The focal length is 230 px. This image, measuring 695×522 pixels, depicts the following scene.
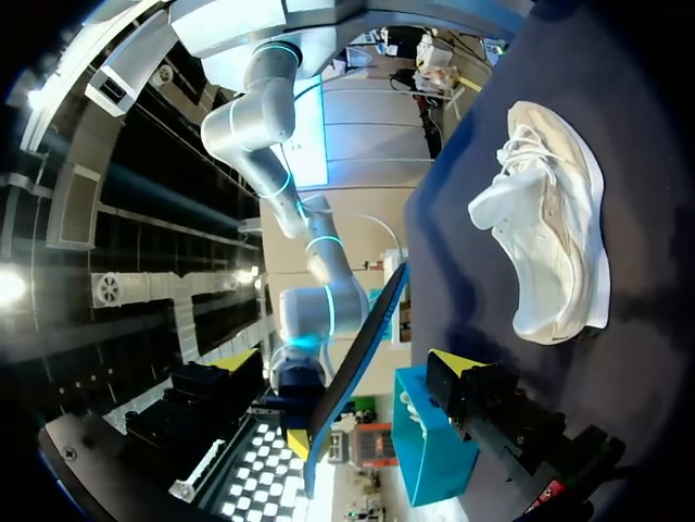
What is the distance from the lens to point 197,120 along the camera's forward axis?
13.260 feet

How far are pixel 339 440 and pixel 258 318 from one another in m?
5.309

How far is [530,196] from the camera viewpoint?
17.4cm

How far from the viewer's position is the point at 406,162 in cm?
213.2

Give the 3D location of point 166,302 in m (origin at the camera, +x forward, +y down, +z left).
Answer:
(3.882, 0.799, 3.934)

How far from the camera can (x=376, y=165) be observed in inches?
83.95

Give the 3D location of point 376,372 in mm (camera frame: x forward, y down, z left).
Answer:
(2504, 1254, -363)

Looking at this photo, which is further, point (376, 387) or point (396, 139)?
point (376, 387)

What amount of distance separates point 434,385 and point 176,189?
19.536 feet

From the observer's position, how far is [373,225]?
222.1 cm

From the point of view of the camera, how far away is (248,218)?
22.055 feet

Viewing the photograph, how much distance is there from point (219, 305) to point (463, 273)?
6517 mm

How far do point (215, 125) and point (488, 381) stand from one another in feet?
1.634

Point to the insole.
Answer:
(364, 360)

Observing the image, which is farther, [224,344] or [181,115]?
[224,344]

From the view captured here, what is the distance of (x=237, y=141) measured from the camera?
0.350 metres

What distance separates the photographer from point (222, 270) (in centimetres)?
587.1

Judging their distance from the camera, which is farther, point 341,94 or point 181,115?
point 181,115
